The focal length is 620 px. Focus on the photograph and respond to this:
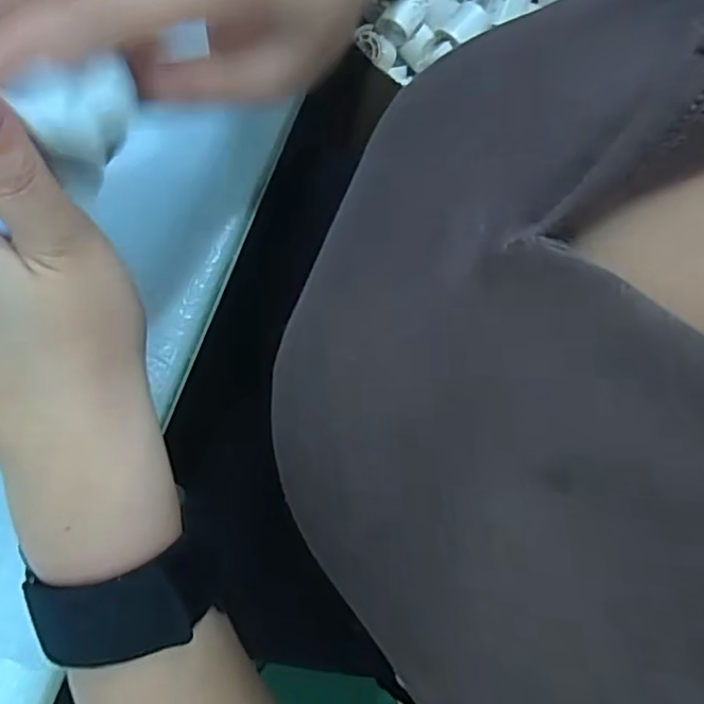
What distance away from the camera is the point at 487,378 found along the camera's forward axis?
0.504 feet

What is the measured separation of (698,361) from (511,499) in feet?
0.146

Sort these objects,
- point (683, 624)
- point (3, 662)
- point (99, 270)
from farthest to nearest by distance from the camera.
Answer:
point (3, 662) > point (99, 270) > point (683, 624)

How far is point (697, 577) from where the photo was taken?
123 mm

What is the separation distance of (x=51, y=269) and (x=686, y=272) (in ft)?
0.454

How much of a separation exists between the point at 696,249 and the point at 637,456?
0.046 m

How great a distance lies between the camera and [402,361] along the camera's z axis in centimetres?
17.0

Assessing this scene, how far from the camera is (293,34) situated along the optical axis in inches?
6.13

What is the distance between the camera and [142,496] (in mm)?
165

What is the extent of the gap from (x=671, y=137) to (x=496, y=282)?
0.151 ft

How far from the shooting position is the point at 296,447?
0.633 feet

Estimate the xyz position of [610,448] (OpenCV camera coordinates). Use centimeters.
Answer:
(4.6, 1.6, 13.4)

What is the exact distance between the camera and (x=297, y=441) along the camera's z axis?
0.192 m

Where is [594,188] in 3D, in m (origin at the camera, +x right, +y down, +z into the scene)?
(0.052, -0.039, 0.151)

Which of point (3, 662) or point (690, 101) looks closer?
point (690, 101)

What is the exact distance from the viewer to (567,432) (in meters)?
0.140

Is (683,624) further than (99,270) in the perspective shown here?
No

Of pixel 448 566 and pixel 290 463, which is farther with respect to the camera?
pixel 290 463

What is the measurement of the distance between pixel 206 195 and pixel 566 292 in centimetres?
17.8

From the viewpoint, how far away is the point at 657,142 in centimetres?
14.2

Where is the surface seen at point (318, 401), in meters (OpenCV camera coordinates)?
(-0.012, 0.013, 0.187)

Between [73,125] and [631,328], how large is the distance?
0.127 m

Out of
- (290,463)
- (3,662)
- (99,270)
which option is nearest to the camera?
(99,270)
